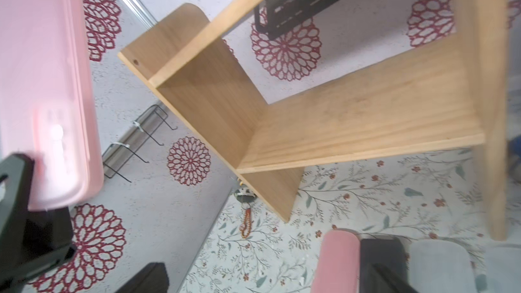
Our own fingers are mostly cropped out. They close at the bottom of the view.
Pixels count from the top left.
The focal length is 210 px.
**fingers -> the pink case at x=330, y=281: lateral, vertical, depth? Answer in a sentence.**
Move the gripper 0.12 m right, 0.30 m down and 0.20 m forward.

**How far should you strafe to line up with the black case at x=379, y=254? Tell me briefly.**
Best guess: 0.20 m right.

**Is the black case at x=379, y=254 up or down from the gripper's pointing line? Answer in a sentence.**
In the gripper's frame, the vertical direction toward the black case at x=379, y=254 is down.

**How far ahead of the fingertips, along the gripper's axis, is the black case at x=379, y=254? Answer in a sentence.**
The black case at x=379, y=254 is 0.20 m ahead.

